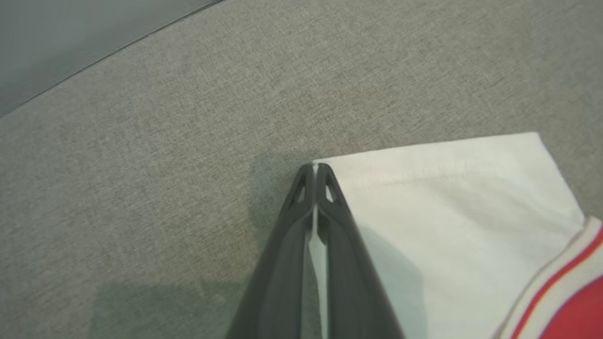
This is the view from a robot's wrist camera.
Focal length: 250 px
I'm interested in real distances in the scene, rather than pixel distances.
Please estimate how far the point at (162, 105) lies from the point at (503, 285).
7.3 inches.
What's the distance from my viewpoint to the point at (493, 122)?
4.9 inches.
How far is the point at (503, 285) from where the picture was taken?
4.3 inches.
Find the distance between the point at (215, 180) and the point at (493, 122).
5.8 inches.
From this vantage point, how far off is the point at (338, 113)?
4.8 inches.
